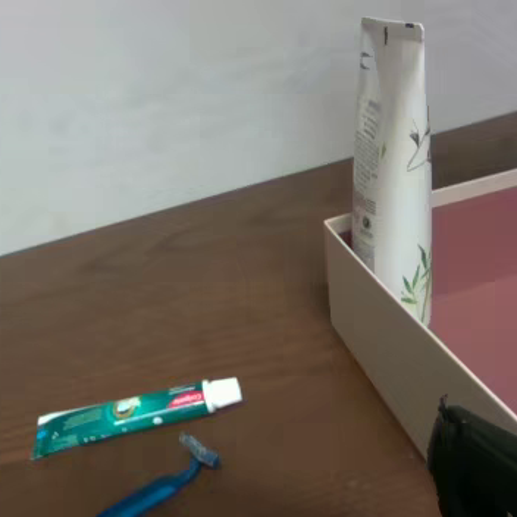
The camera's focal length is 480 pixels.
In the direction the fingers point, how far is the white lotion tube at [392, 127] ahead of the jaws? Report lengths in mm. 171 millimetres
Right or left: which way to slide the gripper toward the toothpaste at [80, 426]? left
Tell me whether the jaws would still fall short of the toothpaste at [80, 426] once pushed 100 millimetres along their axis. True or false? true
